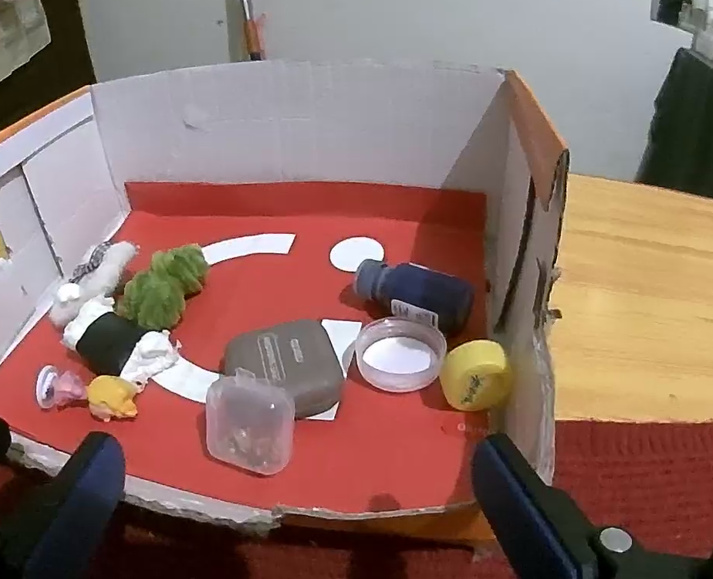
lens-to-open cardboard box at (299, 124) distance (centimeters): 28.1
the dark blue bottle at (414, 286) observed depth (centimeters): 22.4
farther from viewpoint the grey case at (283, 367) vs the green plush at (163, 286): green plush
